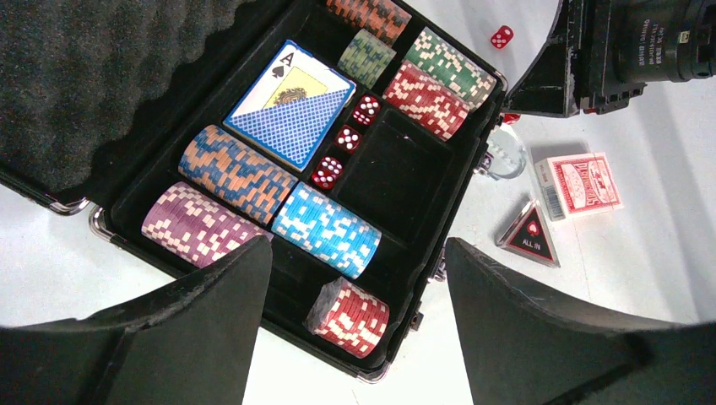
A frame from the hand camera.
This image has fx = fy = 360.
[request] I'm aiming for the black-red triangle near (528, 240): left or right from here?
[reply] To reach the black-red triangle near (528, 240), the hand has to go right.
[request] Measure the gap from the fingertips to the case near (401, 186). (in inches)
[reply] The case near (401, 186) is located 6.6 inches from the end effector's fingertips.
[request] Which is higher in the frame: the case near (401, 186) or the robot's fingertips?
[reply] The case near (401, 186) is higher in the frame.
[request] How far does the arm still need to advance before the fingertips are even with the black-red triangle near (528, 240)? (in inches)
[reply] Along where the gripper points, the separation between its tips and the black-red triangle near (528, 240) is 4.4 inches.
